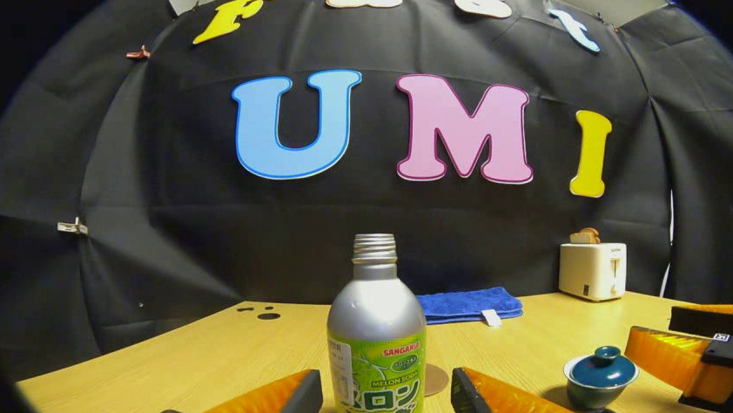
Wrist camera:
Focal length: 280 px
How far from the camera would you say the spot at pixel (227, 60) is? Use a full sentence.
Answer: The estimated depth of the spot at pixel (227, 60) from the camera is 0.607 meters.
Check whether the spot at pixel (300, 333) lies at a greater depth than the spot at pixel (269, 61).
Answer: No.
Camera-to-spot at pixel (445, 70) range? Use a full sentence.
Answer: From the viewpoint of this photo, the spot at pixel (445, 70) is 0.600 meters away.
How far off is the spot at pixel (381, 100) from whoever took this picture? Use a full sentence.
Answer: The estimated depth of the spot at pixel (381, 100) from the camera is 0.609 meters.
Quick sanity check: the spot at pixel (498, 78) more than 1.5 meters out from the camera?
Answer: No.
